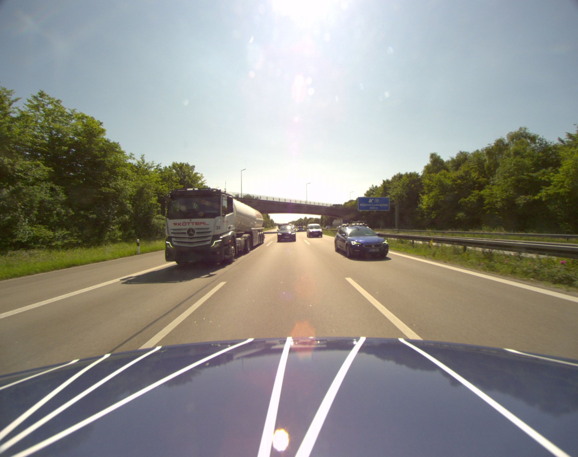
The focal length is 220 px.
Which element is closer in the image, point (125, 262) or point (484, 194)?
point (125, 262)

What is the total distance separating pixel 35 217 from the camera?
42.8ft

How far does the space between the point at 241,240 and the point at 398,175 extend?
62.0 m

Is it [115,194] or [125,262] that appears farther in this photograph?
[115,194]

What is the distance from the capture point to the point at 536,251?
6.30 m

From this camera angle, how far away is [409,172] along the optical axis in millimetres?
56851

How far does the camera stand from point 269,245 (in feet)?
62.6

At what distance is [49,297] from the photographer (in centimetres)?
588

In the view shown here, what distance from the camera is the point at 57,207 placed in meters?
13.3

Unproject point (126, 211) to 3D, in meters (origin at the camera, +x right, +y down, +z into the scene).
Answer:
(-14.47, -1.52, 19.37)

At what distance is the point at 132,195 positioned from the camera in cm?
2066

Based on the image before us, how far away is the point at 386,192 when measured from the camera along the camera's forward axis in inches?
2520

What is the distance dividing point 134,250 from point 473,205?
45.5 meters

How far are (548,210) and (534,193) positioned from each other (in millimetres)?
3949

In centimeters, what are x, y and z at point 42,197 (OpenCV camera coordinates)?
(-1368, -172, 1210)

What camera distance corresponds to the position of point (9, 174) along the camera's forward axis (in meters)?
11.6

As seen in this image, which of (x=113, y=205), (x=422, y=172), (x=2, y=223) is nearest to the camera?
(x=2, y=223)

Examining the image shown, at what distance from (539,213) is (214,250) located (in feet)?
120

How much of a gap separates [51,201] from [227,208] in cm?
1177

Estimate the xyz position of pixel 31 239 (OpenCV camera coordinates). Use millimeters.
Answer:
(-13728, 618, 11619)

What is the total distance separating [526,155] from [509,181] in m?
7.23

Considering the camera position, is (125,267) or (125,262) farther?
(125,262)

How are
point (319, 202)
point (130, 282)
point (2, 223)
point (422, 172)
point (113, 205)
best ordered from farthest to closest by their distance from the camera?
point (319, 202) > point (422, 172) > point (113, 205) > point (2, 223) > point (130, 282)
